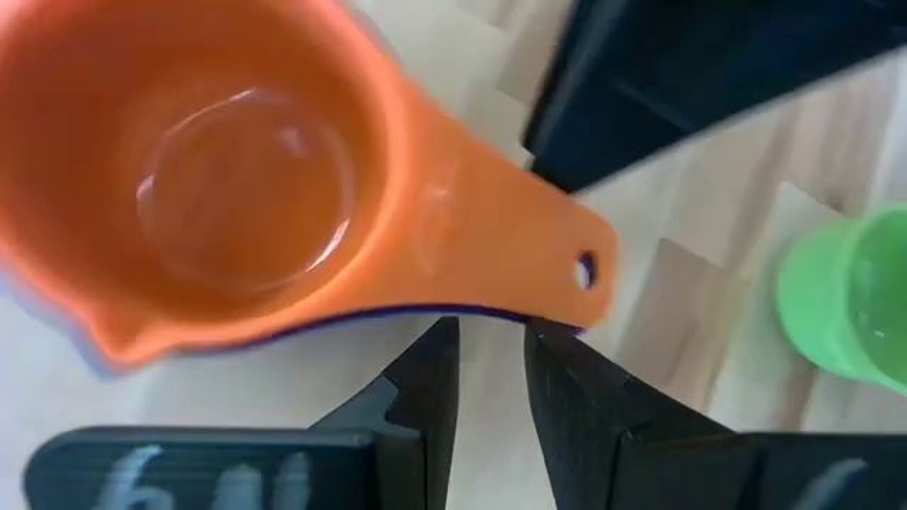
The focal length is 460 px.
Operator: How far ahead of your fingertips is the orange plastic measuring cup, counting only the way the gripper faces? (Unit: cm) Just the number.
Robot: 3.3
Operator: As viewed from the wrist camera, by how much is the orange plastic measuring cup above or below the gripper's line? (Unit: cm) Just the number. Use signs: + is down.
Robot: -2.8
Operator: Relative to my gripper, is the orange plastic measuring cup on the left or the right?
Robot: left
